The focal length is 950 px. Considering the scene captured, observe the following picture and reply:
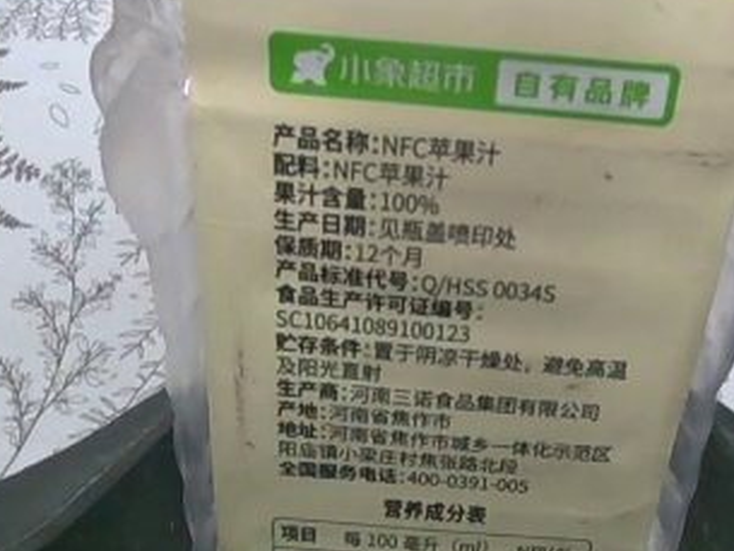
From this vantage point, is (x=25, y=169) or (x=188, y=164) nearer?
(x=188, y=164)

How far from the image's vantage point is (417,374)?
0.313ft

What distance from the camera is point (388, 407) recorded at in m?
0.098

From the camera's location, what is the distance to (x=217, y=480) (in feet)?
0.345

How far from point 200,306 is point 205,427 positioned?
16 millimetres

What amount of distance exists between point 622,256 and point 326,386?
0.033 m

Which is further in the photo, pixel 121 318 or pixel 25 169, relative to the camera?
pixel 25 169

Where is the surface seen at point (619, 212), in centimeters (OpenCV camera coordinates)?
(2.3, -0.6, 8.4)

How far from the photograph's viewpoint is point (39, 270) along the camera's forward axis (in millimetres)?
330

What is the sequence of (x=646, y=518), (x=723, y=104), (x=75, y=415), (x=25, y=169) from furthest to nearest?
(x=25, y=169)
(x=75, y=415)
(x=646, y=518)
(x=723, y=104)

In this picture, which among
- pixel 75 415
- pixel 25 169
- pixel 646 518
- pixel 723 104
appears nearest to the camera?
pixel 723 104

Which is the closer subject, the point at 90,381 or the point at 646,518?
the point at 646,518

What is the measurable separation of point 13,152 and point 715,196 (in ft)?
1.046

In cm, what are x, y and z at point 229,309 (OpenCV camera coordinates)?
(-1.3, 0.3, 9.3)

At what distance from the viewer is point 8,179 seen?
0.349 metres

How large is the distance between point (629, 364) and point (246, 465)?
0.042 meters

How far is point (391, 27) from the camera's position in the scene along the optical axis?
0.078 meters

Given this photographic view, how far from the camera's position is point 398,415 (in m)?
0.098

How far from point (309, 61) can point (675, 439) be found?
54mm

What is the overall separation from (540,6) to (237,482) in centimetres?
6.0

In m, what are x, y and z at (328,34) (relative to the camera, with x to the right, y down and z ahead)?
(-0.003, -0.020, 0.078)

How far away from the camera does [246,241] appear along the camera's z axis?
8.9cm

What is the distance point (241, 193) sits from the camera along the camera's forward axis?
87 millimetres
